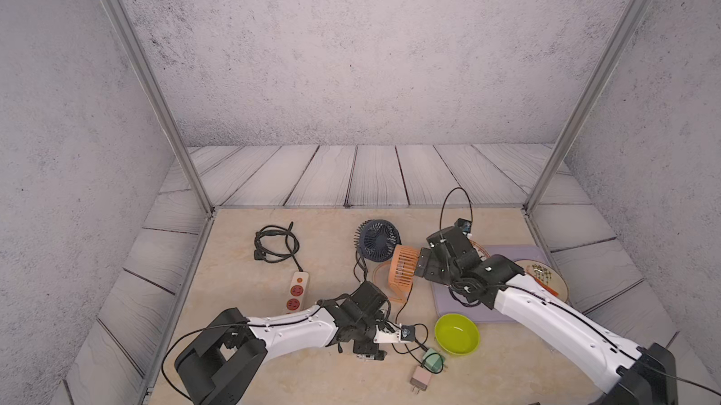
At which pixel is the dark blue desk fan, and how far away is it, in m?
(376, 240), 1.019 m
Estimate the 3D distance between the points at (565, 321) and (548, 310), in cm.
2.5
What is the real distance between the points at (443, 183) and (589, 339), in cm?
80.3
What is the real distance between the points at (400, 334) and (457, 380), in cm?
24.1
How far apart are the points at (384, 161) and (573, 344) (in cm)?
79.0
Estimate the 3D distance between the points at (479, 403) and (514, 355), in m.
0.17
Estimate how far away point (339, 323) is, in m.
0.62
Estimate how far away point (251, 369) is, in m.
0.46
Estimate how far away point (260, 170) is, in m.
1.15
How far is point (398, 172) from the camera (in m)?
1.16
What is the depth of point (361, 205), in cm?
126.8
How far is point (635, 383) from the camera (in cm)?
40.2
